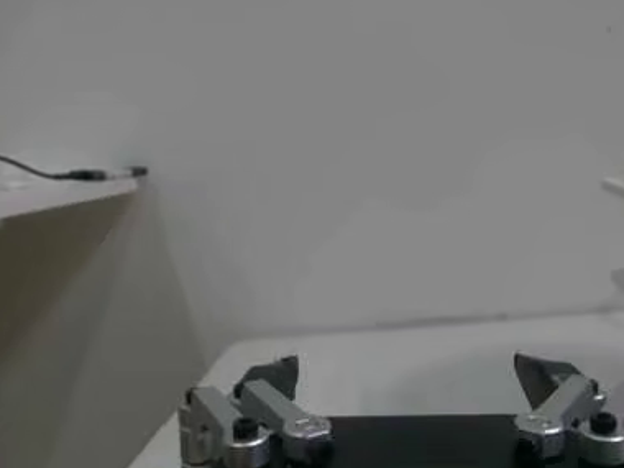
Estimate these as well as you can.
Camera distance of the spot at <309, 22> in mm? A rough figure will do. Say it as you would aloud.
Six hundred eight millimetres.
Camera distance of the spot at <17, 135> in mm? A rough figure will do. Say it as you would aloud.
Six hundred ninety-five millimetres.
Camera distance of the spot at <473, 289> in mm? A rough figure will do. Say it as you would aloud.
Six hundred twenty-five millimetres.
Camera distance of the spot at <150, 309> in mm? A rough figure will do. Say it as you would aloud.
Seven hundred millimetres.
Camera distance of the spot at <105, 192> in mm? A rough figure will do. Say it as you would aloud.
Six hundred seven millimetres.
